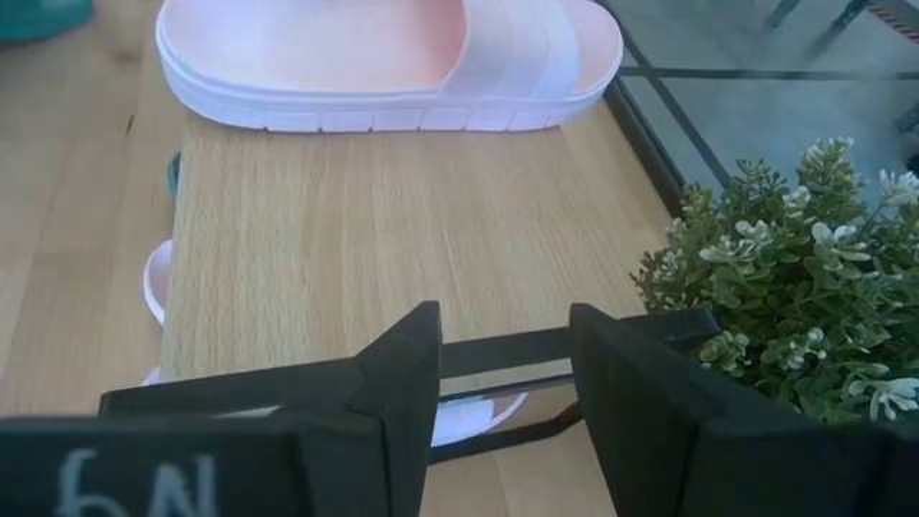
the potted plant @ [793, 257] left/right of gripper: right
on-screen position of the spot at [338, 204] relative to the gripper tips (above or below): above
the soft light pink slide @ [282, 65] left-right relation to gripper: left
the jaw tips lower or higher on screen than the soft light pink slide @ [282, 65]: lower
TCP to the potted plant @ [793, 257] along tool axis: 9.6 cm
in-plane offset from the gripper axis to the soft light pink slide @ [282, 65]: 9.2 cm left, 6.4 cm up
